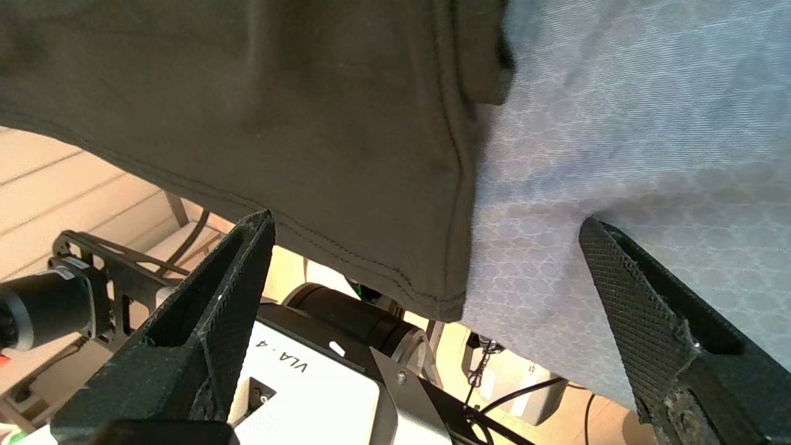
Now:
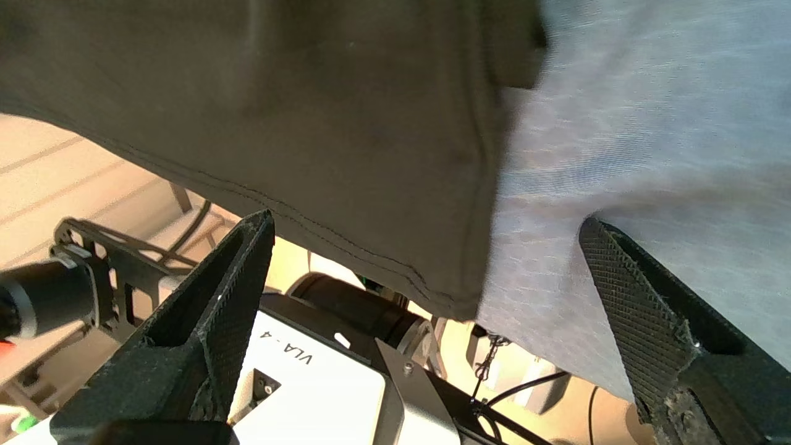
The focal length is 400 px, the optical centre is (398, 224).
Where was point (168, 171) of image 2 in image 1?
[168, 182]
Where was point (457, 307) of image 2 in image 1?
[441, 308]
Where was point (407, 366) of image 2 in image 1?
[401, 374]
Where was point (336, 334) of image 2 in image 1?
[331, 342]
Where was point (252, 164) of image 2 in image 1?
[249, 174]
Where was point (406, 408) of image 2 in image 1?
[400, 414]
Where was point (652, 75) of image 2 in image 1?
[607, 92]
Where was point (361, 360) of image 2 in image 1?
[356, 367]
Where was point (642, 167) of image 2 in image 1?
[604, 174]
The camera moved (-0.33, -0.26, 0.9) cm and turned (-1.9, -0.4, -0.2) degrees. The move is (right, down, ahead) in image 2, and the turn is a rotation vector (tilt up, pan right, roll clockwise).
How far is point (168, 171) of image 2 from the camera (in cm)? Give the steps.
Match in image 1: (168, 182)
Lens distortion: small
Corrected for the turn = (168, 182) rotated by (1.9, 0.4, 0.2) degrees = (171, 168)
Disparity in x = 171 − 168 = 3 px, too small to triangulate
Depth ≈ 22.0 cm
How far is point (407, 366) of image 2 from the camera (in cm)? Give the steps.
Match in image 1: (401, 374)
Lens distortion: small
Corrected for the turn = (401, 374) rotated by (1.9, 0.4, 0.2) degrees = (403, 359)
Disparity in y = 359 − 366 = -7 px, too small to triangulate
Depth ≈ 36.2 cm
